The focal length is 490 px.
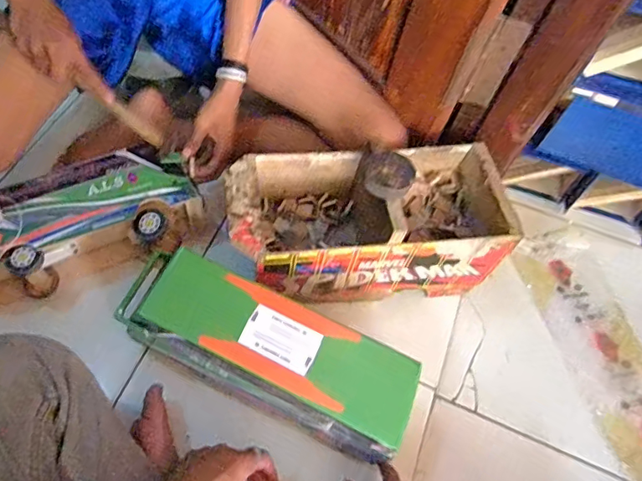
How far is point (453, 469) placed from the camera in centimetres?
70.7

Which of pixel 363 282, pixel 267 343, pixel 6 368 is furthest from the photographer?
pixel 363 282

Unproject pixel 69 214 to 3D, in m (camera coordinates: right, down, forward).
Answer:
(-0.362, -0.038, 0.655)

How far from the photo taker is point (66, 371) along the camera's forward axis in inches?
18.48

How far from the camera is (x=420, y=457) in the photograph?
27.55 inches

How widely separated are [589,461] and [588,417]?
0.193 ft

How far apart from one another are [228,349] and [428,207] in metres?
0.378

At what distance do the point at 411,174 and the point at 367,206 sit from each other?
0.137m

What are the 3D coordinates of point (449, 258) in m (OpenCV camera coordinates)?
(0.164, 0.022, 0.691)

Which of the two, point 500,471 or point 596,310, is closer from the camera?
point 500,471

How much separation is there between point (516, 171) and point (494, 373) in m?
0.382

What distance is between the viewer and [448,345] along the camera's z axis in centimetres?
77.4

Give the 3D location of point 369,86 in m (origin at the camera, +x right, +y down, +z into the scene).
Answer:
(0.069, -0.243, 0.782)

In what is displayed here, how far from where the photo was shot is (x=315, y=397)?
552 millimetres

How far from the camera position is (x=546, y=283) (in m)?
0.864

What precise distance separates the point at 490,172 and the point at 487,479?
413 millimetres

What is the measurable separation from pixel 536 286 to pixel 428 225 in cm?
24.3

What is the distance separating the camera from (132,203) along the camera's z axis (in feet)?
2.249

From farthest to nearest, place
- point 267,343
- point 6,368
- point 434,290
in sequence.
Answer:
point 434,290 > point 267,343 > point 6,368

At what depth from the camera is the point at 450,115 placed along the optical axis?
0.745 meters

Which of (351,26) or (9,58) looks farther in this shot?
(351,26)

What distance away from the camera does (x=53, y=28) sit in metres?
0.605

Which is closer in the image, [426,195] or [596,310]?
[426,195]
